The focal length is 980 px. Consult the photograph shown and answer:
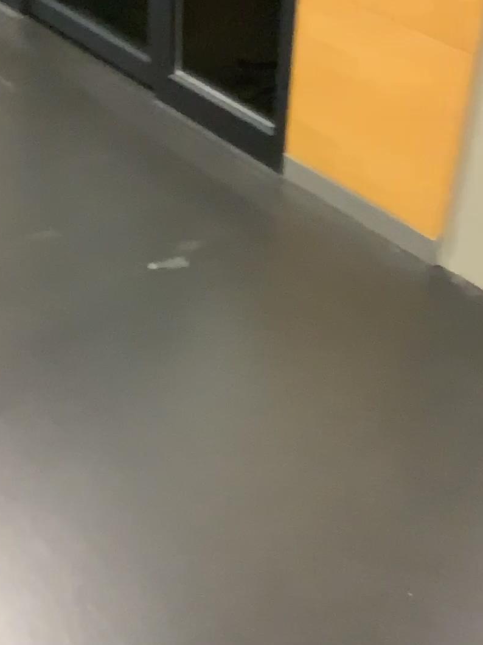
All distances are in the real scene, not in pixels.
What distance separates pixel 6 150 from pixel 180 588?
5.49 feet

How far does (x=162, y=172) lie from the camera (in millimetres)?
2866

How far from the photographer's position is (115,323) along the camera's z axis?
226cm

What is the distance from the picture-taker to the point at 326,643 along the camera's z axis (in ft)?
5.25

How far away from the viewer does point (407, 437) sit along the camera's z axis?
6.57 feet

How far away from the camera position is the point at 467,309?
2.38 m

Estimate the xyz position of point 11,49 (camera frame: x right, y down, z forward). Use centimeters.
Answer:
(-83, -98, 353)

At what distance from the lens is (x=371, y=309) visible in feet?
7.75

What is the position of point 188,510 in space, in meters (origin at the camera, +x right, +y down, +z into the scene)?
(-0.09, 0.34, 1.82)

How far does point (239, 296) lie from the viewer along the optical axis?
2.38 metres

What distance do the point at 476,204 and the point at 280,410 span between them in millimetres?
776

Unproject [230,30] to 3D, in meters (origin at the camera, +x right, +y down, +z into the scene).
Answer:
(-0.04, -1.09, 3.64)

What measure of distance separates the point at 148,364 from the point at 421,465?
2.06 feet

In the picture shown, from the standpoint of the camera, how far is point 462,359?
2.22 metres

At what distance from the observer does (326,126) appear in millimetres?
2727

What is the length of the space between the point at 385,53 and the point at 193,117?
2.80 feet
